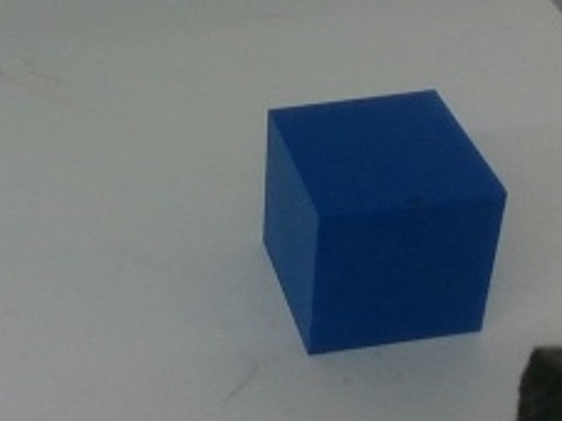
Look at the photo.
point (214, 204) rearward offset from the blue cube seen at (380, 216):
7.9cm
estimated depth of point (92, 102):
41.3cm
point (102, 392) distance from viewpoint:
30.7cm
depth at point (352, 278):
30.6cm
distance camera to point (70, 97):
41.5cm
